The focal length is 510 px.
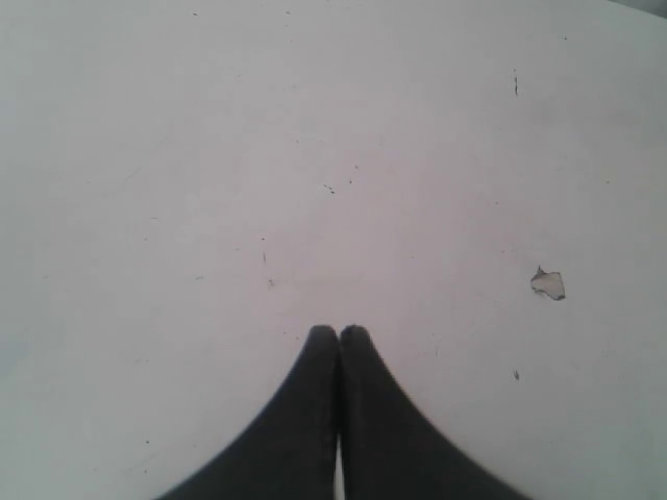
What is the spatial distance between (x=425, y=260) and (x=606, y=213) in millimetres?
154

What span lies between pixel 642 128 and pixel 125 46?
0.427 m

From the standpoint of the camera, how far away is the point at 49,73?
34.2 centimetres

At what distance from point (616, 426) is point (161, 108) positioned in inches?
12.58

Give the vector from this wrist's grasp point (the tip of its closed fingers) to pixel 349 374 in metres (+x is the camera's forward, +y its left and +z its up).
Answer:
(-0.027, -0.001, 0.005)

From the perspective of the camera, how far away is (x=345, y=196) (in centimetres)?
32.1

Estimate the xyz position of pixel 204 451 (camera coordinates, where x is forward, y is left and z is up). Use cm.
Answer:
(21.0, 5.2, -9.1)

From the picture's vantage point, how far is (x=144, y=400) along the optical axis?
0.716ft

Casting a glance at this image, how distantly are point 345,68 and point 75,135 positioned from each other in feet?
0.688

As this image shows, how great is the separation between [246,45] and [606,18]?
0.433 m

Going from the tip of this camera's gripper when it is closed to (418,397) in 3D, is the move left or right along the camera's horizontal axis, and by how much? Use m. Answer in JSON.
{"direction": "right", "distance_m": 0.039}

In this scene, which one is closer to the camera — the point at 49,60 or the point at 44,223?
the point at 44,223

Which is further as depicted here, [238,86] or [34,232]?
[238,86]

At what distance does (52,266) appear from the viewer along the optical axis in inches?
9.85

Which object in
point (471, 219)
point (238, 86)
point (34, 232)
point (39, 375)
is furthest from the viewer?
point (238, 86)

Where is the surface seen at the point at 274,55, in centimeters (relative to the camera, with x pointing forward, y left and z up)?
(40.9, 4.6, 13.6)

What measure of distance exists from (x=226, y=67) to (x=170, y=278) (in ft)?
0.635

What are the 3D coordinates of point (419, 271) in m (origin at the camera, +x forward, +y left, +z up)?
(0.294, -0.050, -0.026)

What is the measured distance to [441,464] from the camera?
6.7 centimetres

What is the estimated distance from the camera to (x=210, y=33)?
41.0 cm

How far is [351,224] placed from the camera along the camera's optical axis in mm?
306

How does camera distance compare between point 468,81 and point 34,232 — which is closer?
point 34,232

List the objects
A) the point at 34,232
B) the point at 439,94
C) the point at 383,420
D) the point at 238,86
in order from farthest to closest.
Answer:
the point at 439,94
the point at 238,86
the point at 34,232
the point at 383,420

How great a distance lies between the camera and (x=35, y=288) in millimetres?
241

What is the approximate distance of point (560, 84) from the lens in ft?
1.536

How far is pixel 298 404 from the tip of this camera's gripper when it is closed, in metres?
0.038

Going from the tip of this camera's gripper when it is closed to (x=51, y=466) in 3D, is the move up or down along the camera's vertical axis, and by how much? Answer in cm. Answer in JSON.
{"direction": "down", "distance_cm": 5.9}
